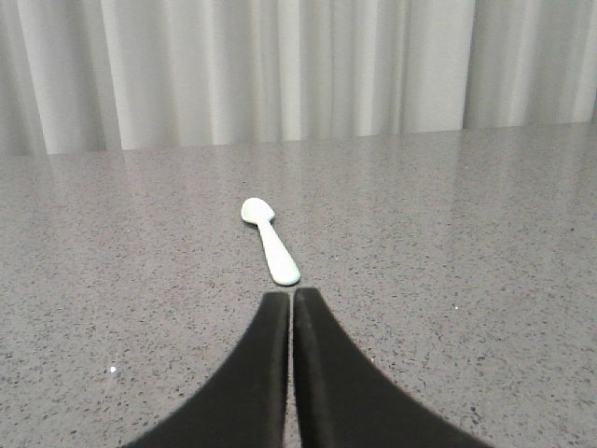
Query: Where does the spoon at (256, 212) sit, left or right, with respect to the gripper?
Result: Left
Query: What is the projected distance from the fingertips to the spoon at (256, 212) along the approach direction (centimeters)? Round it. Write numbers in words.
Result: Thirty-two centimetres
